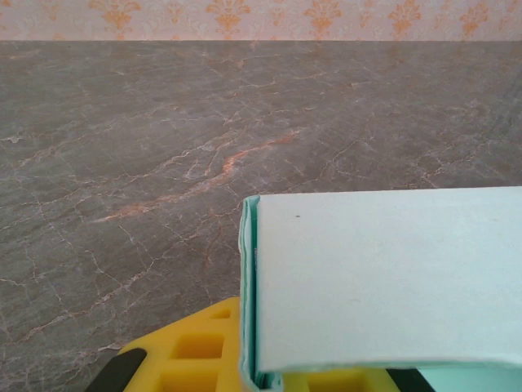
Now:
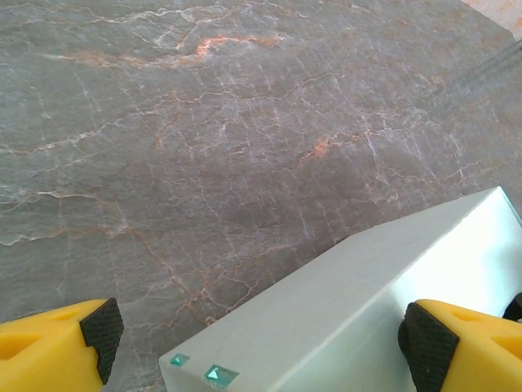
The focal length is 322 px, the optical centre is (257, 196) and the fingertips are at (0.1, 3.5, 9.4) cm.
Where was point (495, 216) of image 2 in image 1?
out of view
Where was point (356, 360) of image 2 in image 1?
out of view
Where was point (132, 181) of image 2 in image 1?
[189, 308]
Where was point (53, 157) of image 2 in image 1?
[109, 308]
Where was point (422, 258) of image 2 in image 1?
out of view
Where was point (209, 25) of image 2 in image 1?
[228, 147]
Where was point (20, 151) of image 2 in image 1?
[79, 312]
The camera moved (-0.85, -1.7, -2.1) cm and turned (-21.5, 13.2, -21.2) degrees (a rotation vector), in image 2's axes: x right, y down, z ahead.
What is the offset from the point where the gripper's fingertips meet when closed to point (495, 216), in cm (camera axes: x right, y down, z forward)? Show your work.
In image 1: out of view, so can't triangulate
Depth by eye ≈ 14.4 cm
Right of the camera ≈ 10.8 cm
Down from the camera ≈ 0.9 cm
From the fingertips = (right, down, depth) - fingertips = (10.8, 0.9, 14.4) - (0.1, 3.5, 9.4) = (10.7, -2.6, 5.0) cm
Is that point where the fingertips would close? no
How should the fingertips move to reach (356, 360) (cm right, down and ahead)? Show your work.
In image 1: out of view, so can't triangulate
Depth by eye ≈ 8.5 cm
Right of the camera = (x - centre x) * depth / focal length = (356 - 257) * 8.5 / 322 = 2.6 cm
Down from the camera = (y - centre y) * depth / focal length = (360 - 196) * 8.5 / 322 = 4.3 cm
From the fingertips = (right, down, depth) - fingertips = (2.6, 4.3, 8.5) - (0.1, 3.5, 9.4) = (2.5, 0.8, -0.9) cm
Is that point where the fingertips would close? maybe
